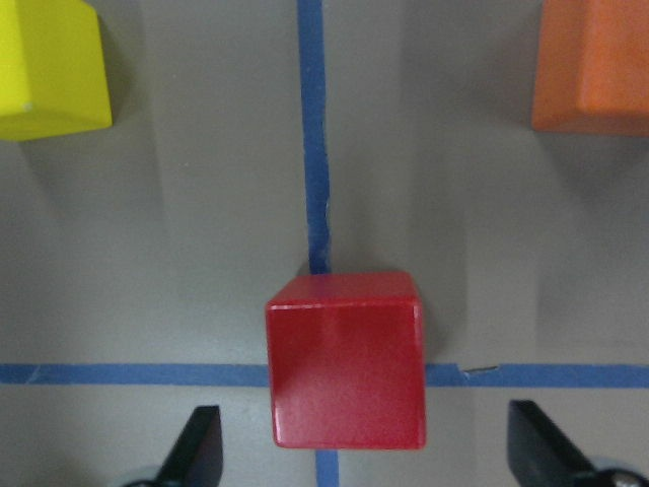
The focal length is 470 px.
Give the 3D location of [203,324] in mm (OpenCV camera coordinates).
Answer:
(-54, 35, 206)

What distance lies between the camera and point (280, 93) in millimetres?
190

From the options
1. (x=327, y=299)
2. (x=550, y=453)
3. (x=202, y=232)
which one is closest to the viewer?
(x=550, y=453)

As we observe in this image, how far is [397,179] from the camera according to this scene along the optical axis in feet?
0.615

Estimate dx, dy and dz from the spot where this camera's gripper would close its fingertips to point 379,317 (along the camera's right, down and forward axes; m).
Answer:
(0.005, -0.035, -0.014)

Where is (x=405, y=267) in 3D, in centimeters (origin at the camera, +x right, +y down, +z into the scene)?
(3.2, 1.0, 19.1)

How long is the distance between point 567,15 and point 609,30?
2.2 centimetres

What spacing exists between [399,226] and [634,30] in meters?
0.097

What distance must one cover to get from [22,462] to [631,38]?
0.981 feet

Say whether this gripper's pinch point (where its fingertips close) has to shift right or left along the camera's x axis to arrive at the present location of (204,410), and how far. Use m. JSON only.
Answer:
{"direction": "left", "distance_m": 0.048}

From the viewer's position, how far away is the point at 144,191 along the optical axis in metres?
0.202

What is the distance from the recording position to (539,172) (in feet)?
0.590

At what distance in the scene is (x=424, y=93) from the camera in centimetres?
18.2

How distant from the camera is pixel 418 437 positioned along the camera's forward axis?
14.9 centimetres

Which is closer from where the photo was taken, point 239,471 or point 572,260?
point 572,260

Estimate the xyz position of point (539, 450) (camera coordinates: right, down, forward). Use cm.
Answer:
(5.6, 5.4, 12.3)

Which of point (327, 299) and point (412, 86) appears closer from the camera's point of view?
point (327, 299)

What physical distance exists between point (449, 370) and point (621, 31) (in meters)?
0.132

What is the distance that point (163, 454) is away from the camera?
21.6 cm

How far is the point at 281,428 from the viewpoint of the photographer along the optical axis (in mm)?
154

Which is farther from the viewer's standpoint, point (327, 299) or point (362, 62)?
point (362, 62)

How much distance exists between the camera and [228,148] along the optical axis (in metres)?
0.195

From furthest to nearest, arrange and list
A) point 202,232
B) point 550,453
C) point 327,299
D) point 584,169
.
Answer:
1. point 202,232
2. point 584,169
3. point 327,299
4. point 550,453

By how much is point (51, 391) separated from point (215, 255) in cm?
10.6

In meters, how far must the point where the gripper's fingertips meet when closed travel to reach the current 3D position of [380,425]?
0.012

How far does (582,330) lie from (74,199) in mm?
219

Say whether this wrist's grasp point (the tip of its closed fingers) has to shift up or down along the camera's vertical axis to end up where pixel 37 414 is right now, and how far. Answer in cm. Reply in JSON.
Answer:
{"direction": "down", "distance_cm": 2.4}
